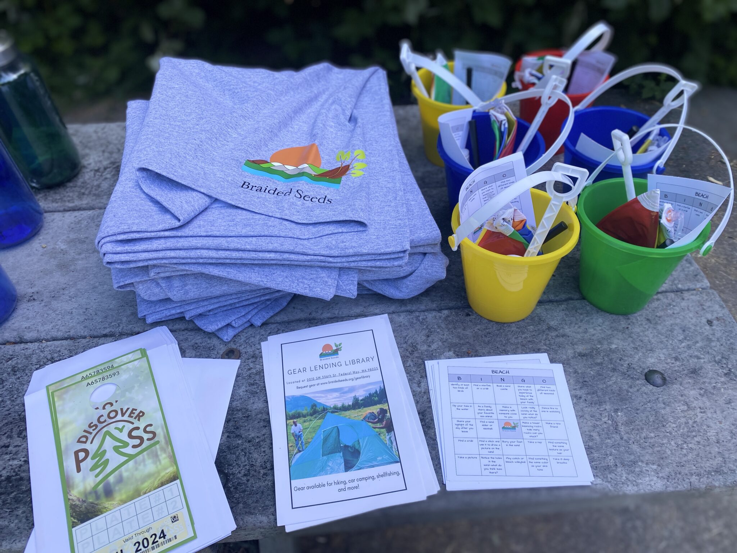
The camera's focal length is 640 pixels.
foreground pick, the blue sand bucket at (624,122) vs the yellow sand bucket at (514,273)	The yellow sand bucket
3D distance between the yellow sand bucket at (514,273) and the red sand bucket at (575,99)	34.1 centimetres
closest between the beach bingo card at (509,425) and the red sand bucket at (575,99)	The beach bingo card
